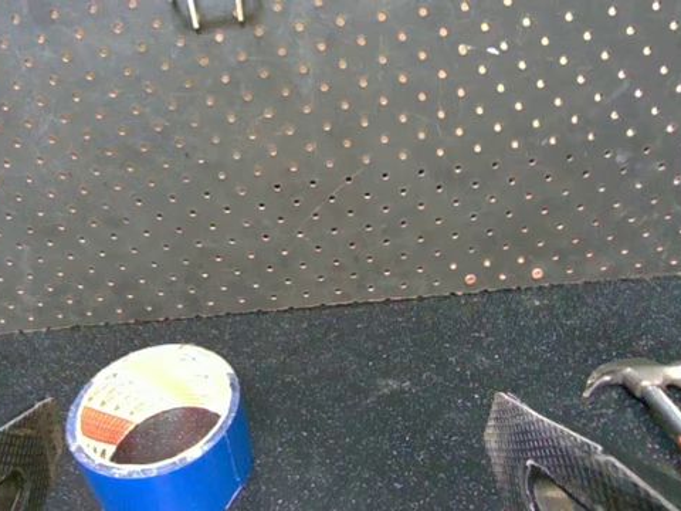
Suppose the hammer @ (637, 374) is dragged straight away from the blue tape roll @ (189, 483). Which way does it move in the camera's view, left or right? Right
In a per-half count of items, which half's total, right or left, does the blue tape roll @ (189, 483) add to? Left
